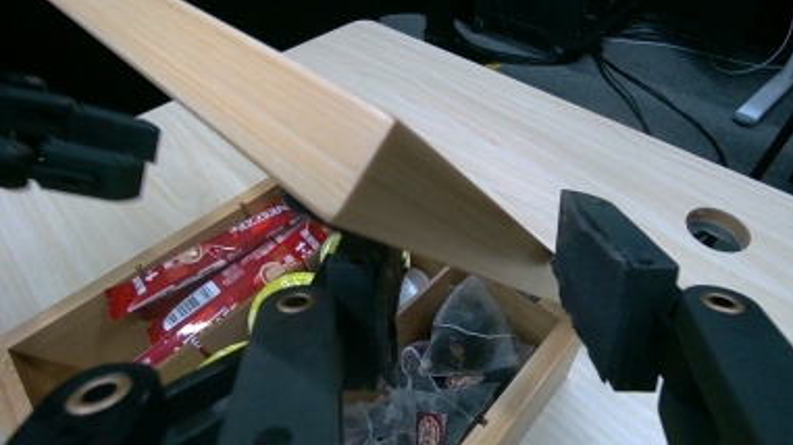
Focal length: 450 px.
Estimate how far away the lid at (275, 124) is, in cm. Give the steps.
Physical span ≈ 1.3 cm
Edges: (253, 161), (310, 71)
Span in the image = √((310 − 253)² + (161 − 71)²) = 107 px
Depth = focal length × physical span / span in the image = 450 × 1.3 / 107 = 5.5 cm
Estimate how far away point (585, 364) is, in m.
0.30
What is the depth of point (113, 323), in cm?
27.1
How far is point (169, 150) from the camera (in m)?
0.47
